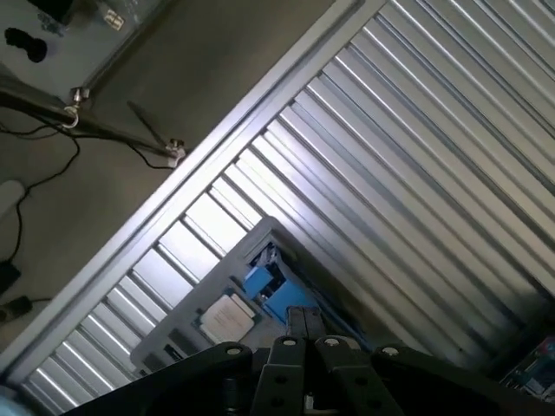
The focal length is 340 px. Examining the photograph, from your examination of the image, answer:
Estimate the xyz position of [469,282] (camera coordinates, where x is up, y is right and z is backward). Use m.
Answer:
(-0.071, 0.194, -0.341)

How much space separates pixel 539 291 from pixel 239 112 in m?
0.351

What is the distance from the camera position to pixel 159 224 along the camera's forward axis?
1.135ft

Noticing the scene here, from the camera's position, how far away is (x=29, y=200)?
1.186 meters

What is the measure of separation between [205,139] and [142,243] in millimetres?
123

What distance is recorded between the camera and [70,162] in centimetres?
118.3

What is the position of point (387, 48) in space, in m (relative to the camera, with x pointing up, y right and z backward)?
(0.163, 0.110, -0.338)

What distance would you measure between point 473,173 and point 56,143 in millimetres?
1300

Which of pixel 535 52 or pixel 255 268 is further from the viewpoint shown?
pixel 535 52

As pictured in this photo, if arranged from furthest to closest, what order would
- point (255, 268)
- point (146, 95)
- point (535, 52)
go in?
point (146, 95) > point (535, 52) > point (255, 268)

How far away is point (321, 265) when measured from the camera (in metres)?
0.343

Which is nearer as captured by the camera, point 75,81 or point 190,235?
point 190,235

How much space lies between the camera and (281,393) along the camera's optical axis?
0.077m

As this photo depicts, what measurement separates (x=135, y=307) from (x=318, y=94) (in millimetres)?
285

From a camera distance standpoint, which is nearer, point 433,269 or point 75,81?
point 433,269

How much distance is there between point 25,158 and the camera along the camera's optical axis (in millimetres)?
1189

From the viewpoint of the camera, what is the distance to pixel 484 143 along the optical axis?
0.337m

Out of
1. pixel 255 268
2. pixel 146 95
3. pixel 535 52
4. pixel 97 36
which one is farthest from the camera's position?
pixel 146 95

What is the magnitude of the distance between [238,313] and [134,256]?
12.2cm

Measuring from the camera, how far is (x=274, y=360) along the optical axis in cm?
9.4

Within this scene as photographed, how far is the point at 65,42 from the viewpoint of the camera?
998 millimetres

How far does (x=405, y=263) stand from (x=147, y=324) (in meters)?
0.269

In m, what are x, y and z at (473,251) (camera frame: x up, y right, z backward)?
(-0.040, 0.197, -0.340)
